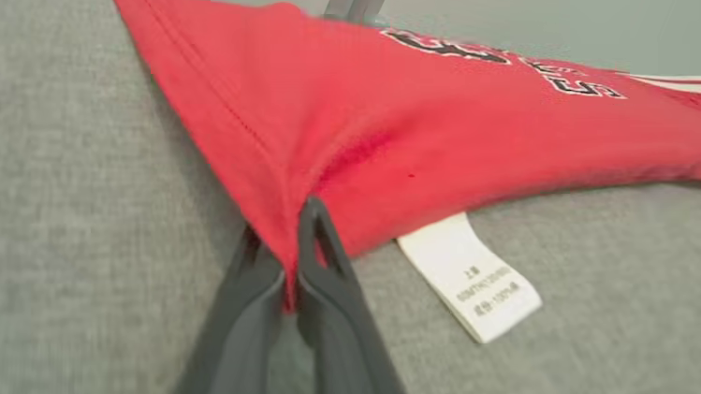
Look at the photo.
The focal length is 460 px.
Depth reading at the spot at pixel column 417, row 17 (centimeters)?
Answer: 58.3
dist the spot at pixel column 250, row 61 to the spot at pixel column 29, row 251 (centimeters)?
Answer: 9.1
Which of the spot at pixel column 340, row 172 and the spot at pixel column 677, row 231 is the camera farther from?
Answer: spot at pixel column 677, row 231
How far is the spot at pixel column 250, row 61 from me, looking through this camera (centimeters)?
Answer: 14.5
